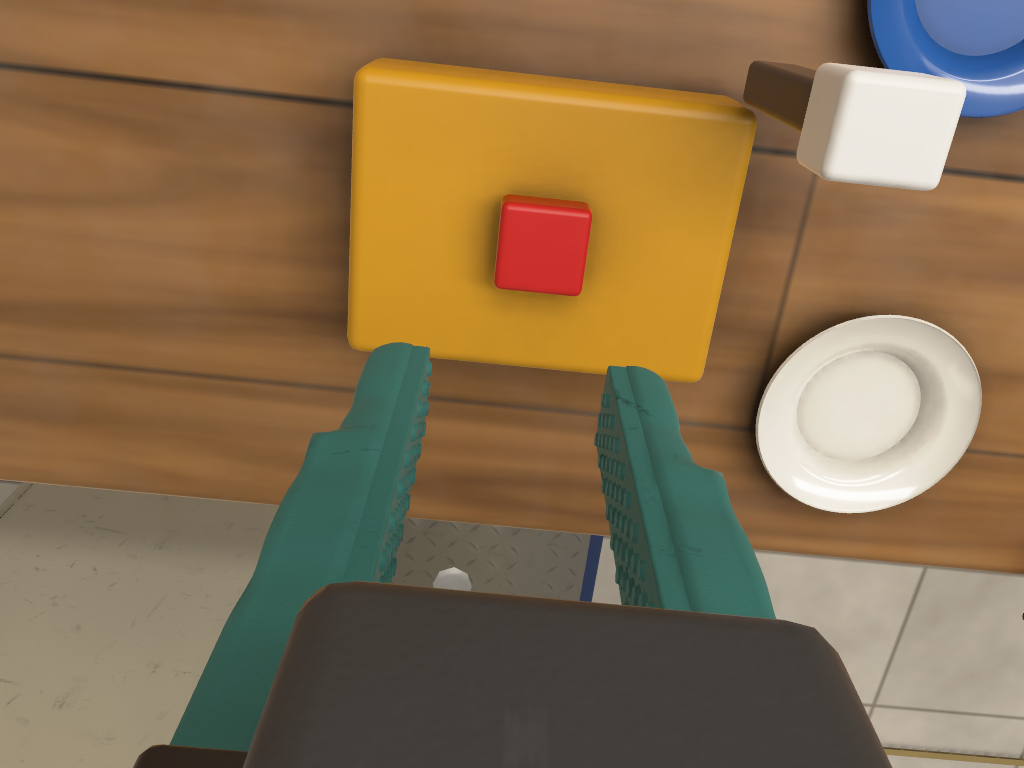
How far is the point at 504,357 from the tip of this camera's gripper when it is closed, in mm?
214

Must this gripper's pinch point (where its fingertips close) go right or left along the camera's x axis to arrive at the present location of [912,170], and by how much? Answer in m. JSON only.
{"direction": "right", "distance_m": 0.104}

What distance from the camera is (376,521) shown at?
11.1cm

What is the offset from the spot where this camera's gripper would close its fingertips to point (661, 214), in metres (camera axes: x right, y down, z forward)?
(0.060, -0.071, 0.186)

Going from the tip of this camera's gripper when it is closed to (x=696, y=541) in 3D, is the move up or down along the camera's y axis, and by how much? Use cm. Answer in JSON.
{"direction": "down", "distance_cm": 1.8}

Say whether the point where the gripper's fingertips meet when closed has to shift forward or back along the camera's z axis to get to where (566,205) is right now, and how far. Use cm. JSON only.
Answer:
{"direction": "forward", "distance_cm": 17.3}

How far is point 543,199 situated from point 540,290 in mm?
36

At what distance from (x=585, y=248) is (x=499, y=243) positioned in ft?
0.112

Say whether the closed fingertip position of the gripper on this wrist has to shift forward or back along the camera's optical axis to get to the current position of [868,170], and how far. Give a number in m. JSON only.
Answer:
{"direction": "forward", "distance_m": 0.058}

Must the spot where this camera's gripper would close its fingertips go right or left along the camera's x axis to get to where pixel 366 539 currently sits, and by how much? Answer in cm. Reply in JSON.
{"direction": "left", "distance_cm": 1.9}

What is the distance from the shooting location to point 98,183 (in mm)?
400

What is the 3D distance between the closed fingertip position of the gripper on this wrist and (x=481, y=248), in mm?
201

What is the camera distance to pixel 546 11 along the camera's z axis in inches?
14.50

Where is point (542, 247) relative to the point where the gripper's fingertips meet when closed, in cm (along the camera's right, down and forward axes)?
(1.1, -5.6, 17.4)

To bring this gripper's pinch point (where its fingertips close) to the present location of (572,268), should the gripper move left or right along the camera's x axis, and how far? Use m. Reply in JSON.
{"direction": "right", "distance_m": 0.024}

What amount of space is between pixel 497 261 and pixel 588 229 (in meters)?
0.038

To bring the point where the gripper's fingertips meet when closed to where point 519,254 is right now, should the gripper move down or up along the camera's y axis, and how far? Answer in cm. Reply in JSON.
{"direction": "up", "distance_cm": 5.3}

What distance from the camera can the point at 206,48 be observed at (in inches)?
14.78

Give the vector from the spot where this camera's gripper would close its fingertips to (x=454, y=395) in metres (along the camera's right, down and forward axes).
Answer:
(-0.030, 0.004, 0.276)

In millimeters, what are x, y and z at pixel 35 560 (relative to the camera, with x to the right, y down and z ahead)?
(-372, 138, 677)
